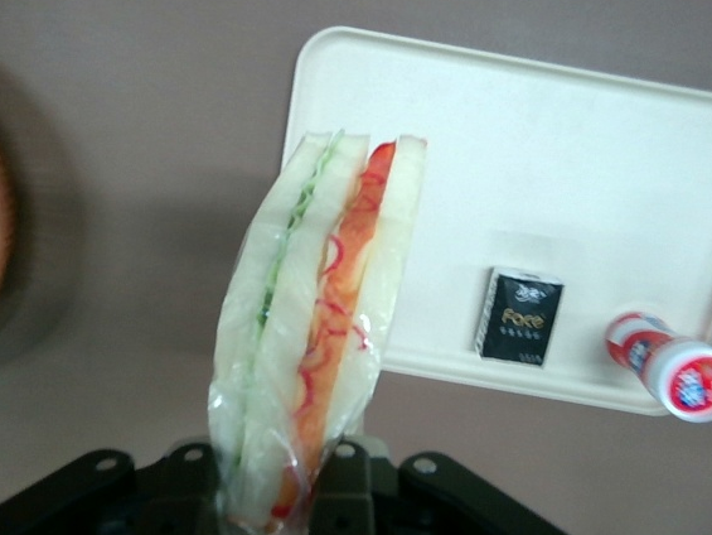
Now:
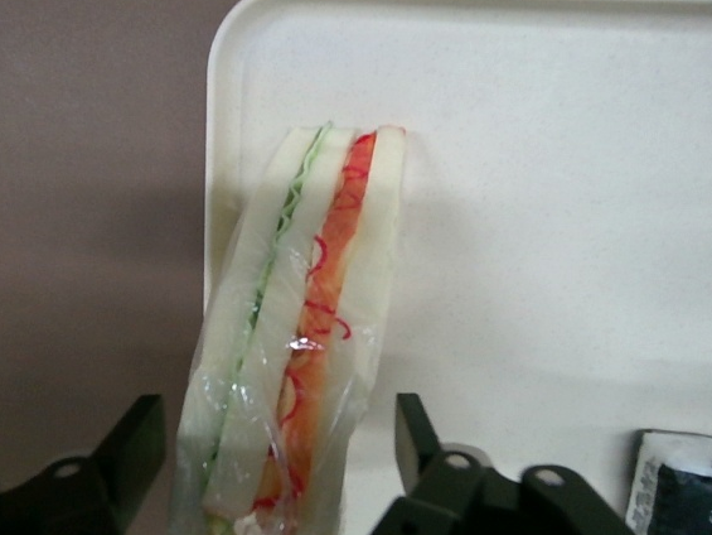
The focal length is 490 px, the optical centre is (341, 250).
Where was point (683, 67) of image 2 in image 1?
[519, 91]
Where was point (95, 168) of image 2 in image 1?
[216, 113]
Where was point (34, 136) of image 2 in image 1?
[181, 91]
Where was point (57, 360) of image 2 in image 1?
[177, 225]
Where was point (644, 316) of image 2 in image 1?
[497, 209]
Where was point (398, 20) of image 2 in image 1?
[392, 53]
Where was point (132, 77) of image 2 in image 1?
[246, 65]
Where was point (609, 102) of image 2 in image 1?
[487, 104]
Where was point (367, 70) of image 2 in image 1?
[374, 75]
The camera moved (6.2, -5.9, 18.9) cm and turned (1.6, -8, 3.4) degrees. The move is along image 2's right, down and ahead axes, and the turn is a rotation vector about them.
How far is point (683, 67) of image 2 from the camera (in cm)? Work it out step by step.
Same point in image 1: (519, 91)
Lens distortion: small
With the camera's turn undone = (519, 91) rotated by (-1.6, 8, -3.4) degrees = (589, 84)
Parallax in x = 589 - 683 = -94 px
Pixels from centre = 589 - 341 = 248 px
Depth = (focal length * move right - pixels from centre * move ahead) / parallax = (490 * 6.2 - 248 * 18.9) / (-94) = (3038 - 4687.2) / (-94) = -1649.2 / (-94) = 17.5 cm
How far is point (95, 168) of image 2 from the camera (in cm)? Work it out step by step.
Same point in image 1: (216, 113)
Lens distortion: small
With the camera's turn undone = (216, 113) rotated by (-1.6, 8, -3.4) degrees = (280, 136)
Parallax in x = 280 - 95 = 185 px
Pixels from centre = 280 - 341 = -61 px
Depth = (focal length * move right - pixels from centre * move ahead) / parallax = (490 * 6.2 - (-61) * 18.9) / 185 = (3038 - (-1152.9)) / 185 = 4190.9 / 185 = 22.7 cm
